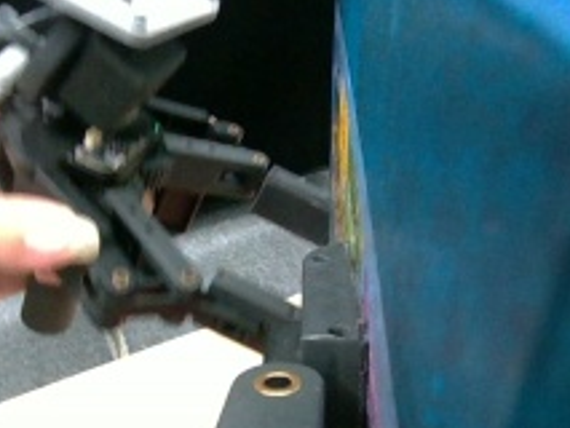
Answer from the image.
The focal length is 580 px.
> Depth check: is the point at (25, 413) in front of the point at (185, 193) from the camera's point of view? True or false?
False
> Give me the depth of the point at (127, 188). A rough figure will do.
~9 inches
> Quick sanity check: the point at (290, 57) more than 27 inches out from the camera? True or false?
True
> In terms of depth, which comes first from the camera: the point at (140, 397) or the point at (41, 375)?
The point at (140, 397)
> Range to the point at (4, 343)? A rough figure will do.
~57 inches
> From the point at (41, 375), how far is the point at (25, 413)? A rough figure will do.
~40 inches
